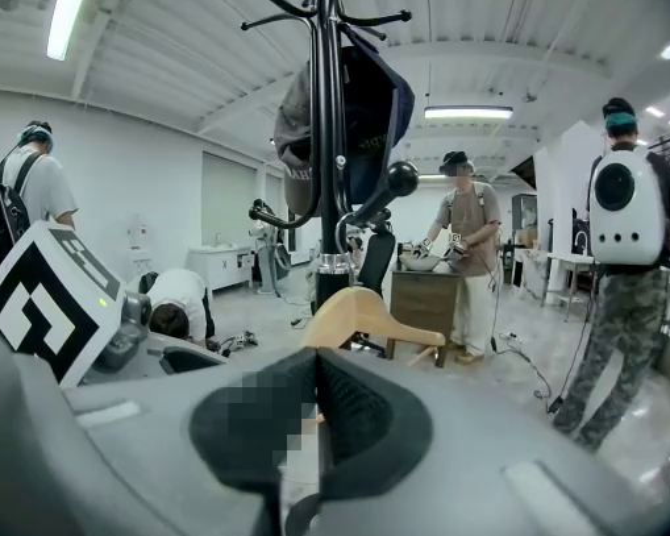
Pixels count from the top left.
Q: Tell me if the surface at x=175, y=266 is beyond 5 meters from the camera.
A: nope
Q: Tell me if the surface at x=240, y=286 is beyond 6 meters from the camera.
A: nope
Q: Tell me if the surface at x=441, y=138 is beyond 1 meter from the camera.
A: yep
Q: Tell me if the surface at x=262, y=171 is beyond 9 meters from the camera.
A: nope
